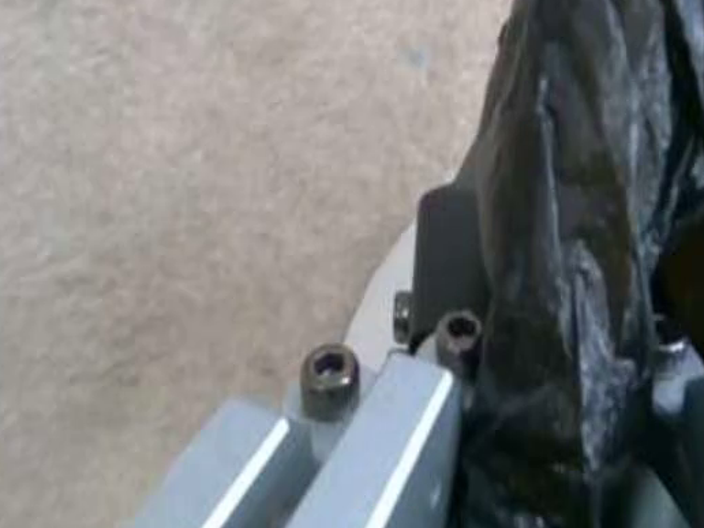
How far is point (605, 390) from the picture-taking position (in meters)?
0.101

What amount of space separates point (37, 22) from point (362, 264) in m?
0.160

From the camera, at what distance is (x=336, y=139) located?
322 millimetres

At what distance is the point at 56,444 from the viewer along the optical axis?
297mm

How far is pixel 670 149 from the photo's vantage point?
0.365 feet

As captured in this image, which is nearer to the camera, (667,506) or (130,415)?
(667,506)

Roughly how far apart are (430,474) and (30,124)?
0.258 meters

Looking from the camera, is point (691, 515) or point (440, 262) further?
point (440, 262)

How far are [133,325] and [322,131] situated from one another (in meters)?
0.103

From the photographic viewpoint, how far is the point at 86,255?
30.1 cm

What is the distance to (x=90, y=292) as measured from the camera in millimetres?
301

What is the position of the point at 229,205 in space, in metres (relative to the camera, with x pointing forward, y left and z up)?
(0.312, 0.053, 0.021)

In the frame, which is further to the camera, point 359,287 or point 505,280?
point 359,287

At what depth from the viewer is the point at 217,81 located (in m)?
0.314

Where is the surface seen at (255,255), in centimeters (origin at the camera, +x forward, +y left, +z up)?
(31.3, 4.2, 0.4)

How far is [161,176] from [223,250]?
3.6 cm

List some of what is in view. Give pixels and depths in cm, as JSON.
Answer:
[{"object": "crinkled bag", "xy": [682, 29], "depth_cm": 10.8}]

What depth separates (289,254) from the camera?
1.036ft
